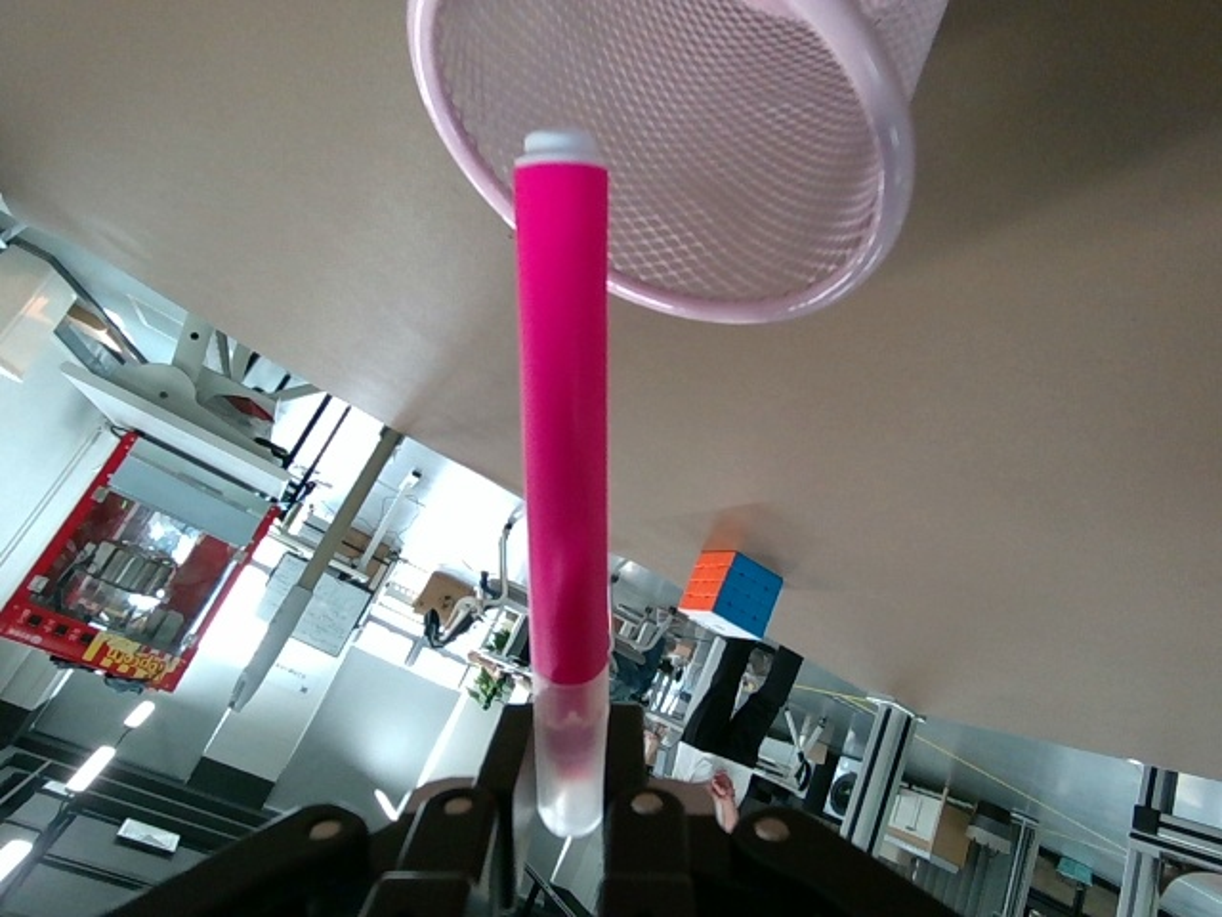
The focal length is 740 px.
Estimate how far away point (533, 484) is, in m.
0.12
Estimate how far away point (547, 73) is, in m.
0.15
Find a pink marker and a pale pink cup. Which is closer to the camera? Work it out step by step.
Pink marker: pixel (564, 423), depth: about 11.2 cm
Pale pink cup: pixel (669, 153), depth: about 17.1 cm
Depths: 11.2 < 17.1
Closer to the camera: pink marker
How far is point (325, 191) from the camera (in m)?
0.38
